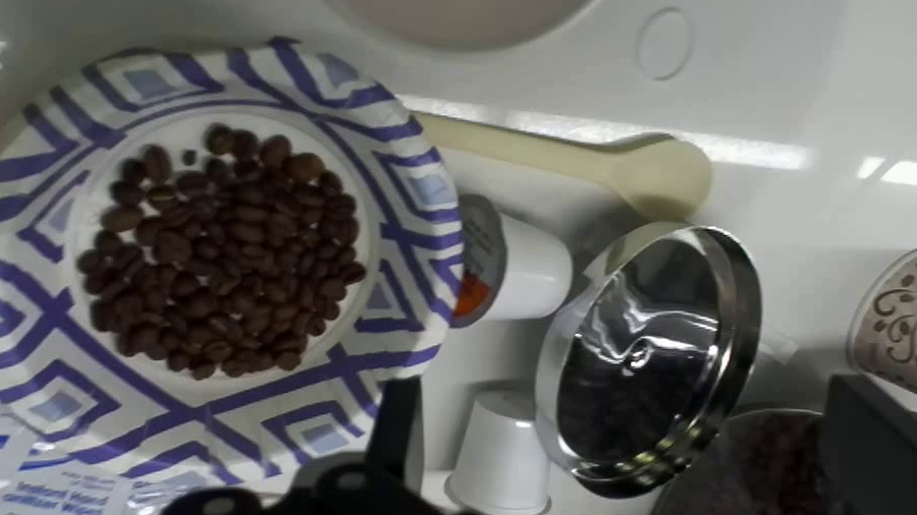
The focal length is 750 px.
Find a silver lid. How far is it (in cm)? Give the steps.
Location: (649, 344)
Opposite edges: (570, 472), (730, 235)
Apparent size = √((730 - 570)² + (472 - 235)²) = 286 px
Physical size ≈ 13.1 cm
Depth = focal length · physical size / apparent size = 750 · 13.1 / 286 = 34.4 cm
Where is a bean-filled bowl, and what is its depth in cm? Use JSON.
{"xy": [210, 237], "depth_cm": 25.4}
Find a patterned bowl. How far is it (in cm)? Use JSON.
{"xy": [147, 423], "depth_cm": 25.3}
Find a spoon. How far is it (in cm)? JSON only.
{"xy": [654, 166], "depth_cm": 32.5}
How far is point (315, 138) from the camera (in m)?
0.254
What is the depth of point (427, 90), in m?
0.267
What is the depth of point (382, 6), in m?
0.242
